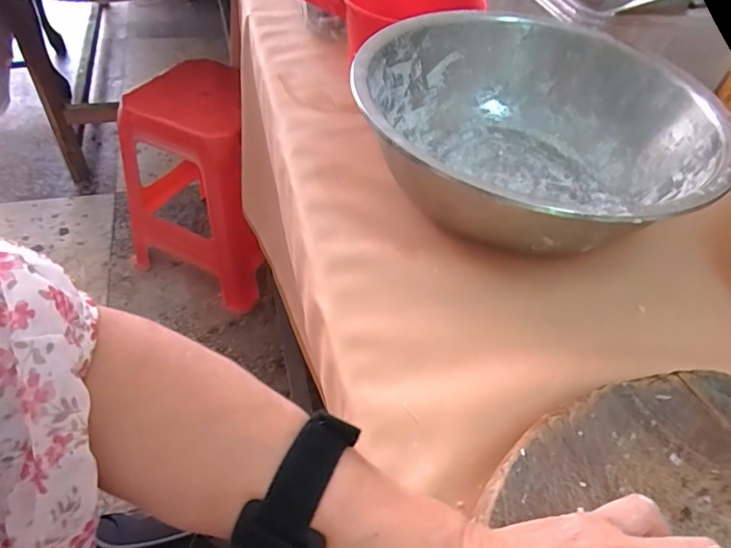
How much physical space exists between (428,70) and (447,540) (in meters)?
0.509

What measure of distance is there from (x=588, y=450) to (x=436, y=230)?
0.747 feet

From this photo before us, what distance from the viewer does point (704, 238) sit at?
492mm

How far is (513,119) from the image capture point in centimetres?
60.5

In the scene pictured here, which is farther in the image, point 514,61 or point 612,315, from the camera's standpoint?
point 514,61

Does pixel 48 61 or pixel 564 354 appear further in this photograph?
pixel 48 61

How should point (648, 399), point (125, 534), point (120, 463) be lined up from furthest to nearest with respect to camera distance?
point (125, 534) → point (648, 399) → point (120, 463)

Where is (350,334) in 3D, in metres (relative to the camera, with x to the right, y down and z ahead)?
(-0.012, 0.047, 0.381)

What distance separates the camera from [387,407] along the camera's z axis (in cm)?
34.0

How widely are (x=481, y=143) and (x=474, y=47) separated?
11.4 centimetres

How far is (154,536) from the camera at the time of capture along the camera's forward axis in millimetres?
367

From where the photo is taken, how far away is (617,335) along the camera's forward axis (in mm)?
406

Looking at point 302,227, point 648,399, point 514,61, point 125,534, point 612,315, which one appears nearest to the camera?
point 648,399

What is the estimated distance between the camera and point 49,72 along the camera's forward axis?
67.08 inches

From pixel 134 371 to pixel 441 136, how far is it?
463 millimetres

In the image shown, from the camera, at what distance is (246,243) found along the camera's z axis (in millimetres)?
1175

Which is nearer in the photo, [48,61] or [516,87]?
[516,87]

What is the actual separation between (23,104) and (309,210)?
5.924ft

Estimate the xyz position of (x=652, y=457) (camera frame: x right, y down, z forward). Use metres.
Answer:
(0.172, 0.110, 0.298)

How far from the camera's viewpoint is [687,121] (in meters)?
0.481

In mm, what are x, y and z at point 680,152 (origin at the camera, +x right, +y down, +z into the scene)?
(305, -118, 483)

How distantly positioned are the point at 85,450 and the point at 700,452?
33.4cm

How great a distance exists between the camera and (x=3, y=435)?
0.579ft
